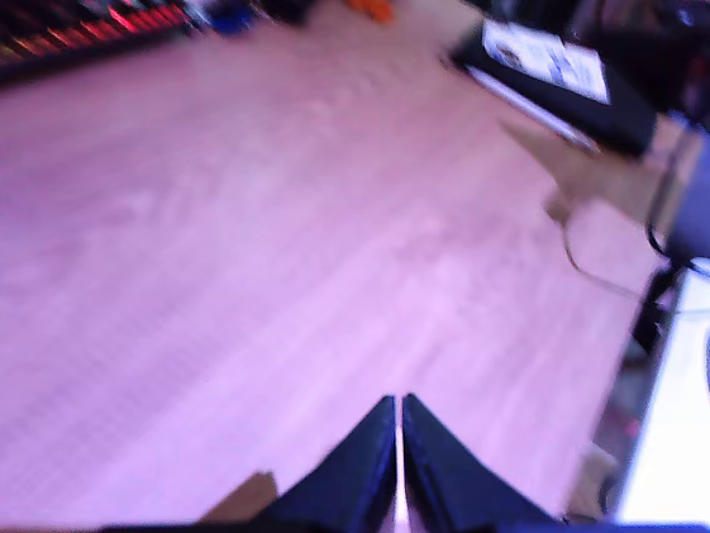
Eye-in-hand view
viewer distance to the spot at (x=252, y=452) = 0.256 metres
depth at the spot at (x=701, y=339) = 0.397 metres
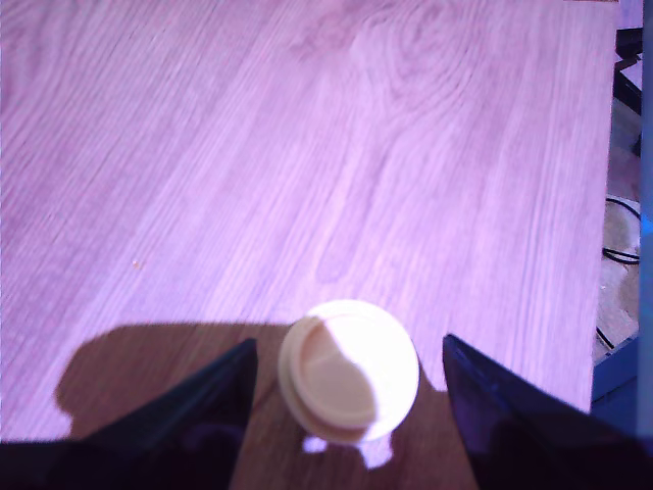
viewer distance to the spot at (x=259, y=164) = 0.197 metres
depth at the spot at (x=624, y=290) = 1.109 metres
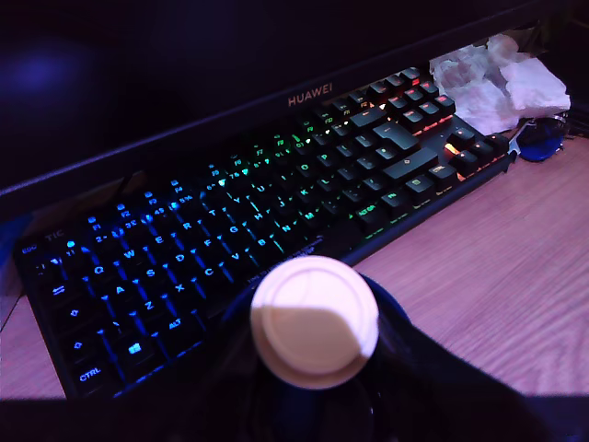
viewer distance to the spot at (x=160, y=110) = 0.193 metres
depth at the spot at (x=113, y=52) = 0.167 metres
